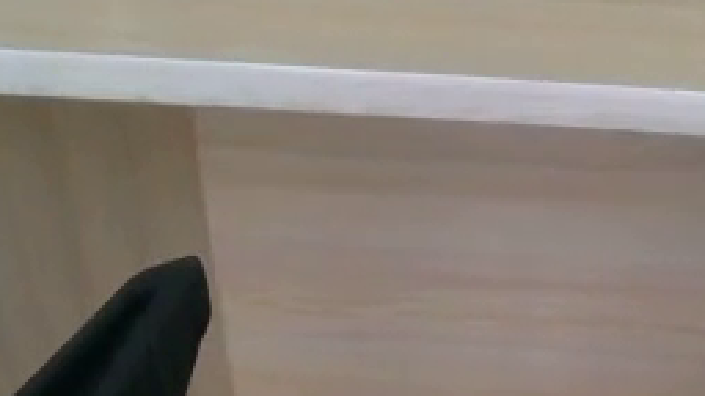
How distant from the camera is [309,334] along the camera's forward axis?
0.988 metres

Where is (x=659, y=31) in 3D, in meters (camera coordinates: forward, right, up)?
(0.411, 0.141, 0.077)

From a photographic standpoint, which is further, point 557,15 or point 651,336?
point 651,336

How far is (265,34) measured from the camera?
0.419 meters

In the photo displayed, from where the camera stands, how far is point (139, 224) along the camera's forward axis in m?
0.773

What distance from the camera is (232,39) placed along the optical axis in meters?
0.414

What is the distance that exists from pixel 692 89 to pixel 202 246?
2.092 feet

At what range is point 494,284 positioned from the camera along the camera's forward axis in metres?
0.928

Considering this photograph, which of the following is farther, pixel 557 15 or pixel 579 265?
pixel 579 265

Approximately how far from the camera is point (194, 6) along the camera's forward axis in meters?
0.449

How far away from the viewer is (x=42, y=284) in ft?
2.047

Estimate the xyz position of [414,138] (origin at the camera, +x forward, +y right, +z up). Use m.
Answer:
(0.869, 0.060, 0.054)

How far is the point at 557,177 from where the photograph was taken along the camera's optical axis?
0.866 metres

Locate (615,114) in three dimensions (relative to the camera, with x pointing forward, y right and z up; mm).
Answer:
(365, 107, 34)

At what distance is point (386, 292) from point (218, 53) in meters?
0.578

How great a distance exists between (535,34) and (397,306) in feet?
1.898

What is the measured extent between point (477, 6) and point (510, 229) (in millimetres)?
482

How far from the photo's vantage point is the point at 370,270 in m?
0.941

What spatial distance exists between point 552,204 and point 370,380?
29.7 cm

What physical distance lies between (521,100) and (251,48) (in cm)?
11.8

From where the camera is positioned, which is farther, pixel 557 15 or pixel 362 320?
pixel 362 320
